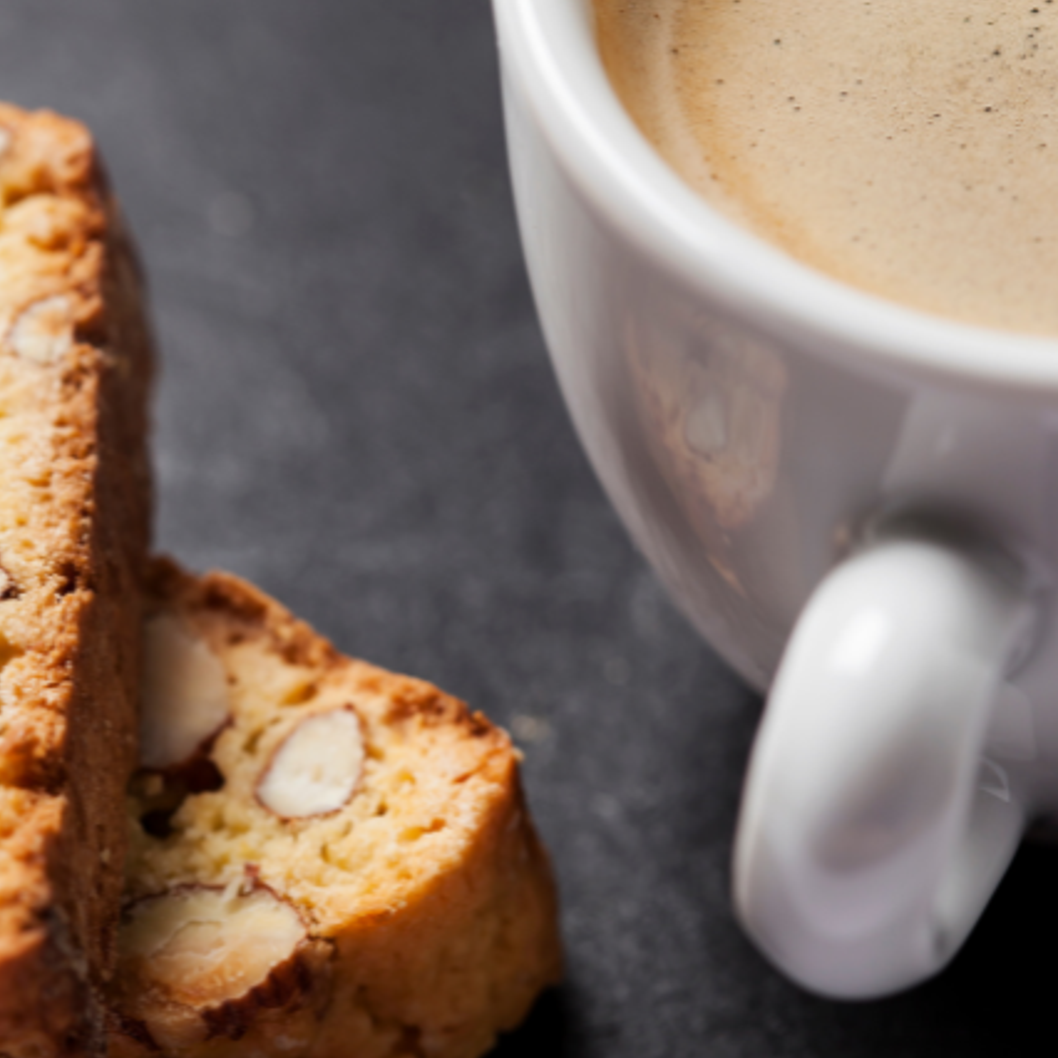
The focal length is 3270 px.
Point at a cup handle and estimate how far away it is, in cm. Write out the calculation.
Pixel: (880, 768)
Edges: (835, 997), (935, 540)
Size in the image = sqrt((935 - 835)^2 + (997 - 540)^2) = 468 px
Actual size: about 2.8 cm
Depth = focal length * actual size / size in the image = 3270 * 2.8 / 468 = 19.6 cm
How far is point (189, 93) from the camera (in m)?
0.319
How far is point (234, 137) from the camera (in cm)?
31.5
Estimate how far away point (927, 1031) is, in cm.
25.0
